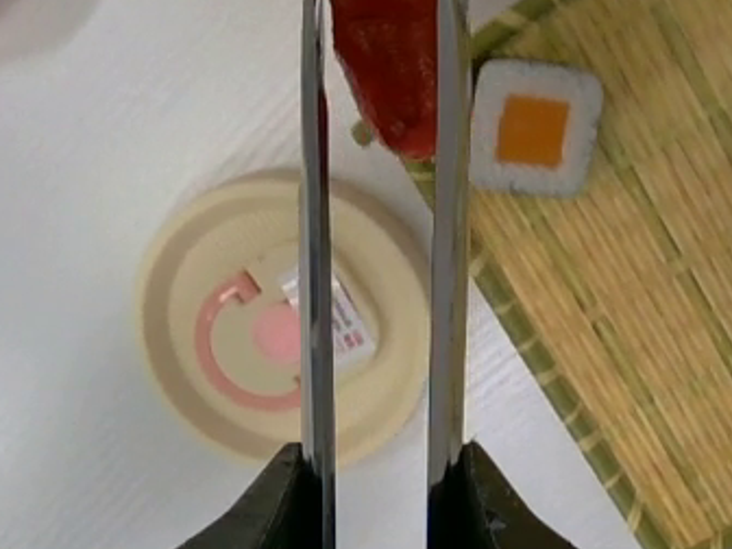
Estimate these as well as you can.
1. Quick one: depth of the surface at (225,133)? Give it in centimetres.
32.0 centimeters
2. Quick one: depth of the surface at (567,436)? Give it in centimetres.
32.4 centimeters
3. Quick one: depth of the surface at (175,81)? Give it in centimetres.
31.8 centimeters
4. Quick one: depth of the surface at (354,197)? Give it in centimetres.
30.6 centimeters
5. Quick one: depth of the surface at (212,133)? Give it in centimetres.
32.1 centimeters
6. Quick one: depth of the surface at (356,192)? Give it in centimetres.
31.0 centimeters
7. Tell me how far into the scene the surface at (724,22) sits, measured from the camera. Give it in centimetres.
27.4 centimeters
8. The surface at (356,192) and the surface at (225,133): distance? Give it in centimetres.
5.3 centimeters
